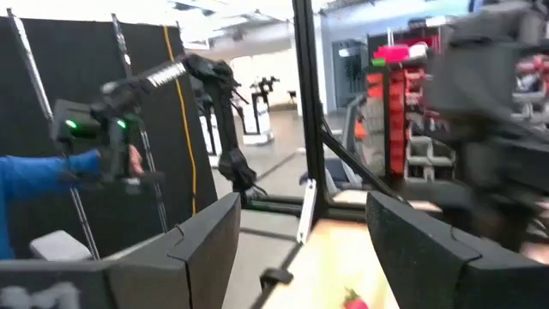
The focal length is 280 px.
[INFO] the spot at (170,196) camera range: 2.4 m.
[INFO] distance between the spot at (347,93) and the spot at (170,196): 3.4 m.
[INFO] point-to-point distance the spot at (348,125)–the spot at (262,131): 2.7 m.
[INFO] the spot at (348,125) camera range: 2.1 m.
[INFO] more distant of the spot at (146,208) / the spot at (262,131): The spot at (262,131).
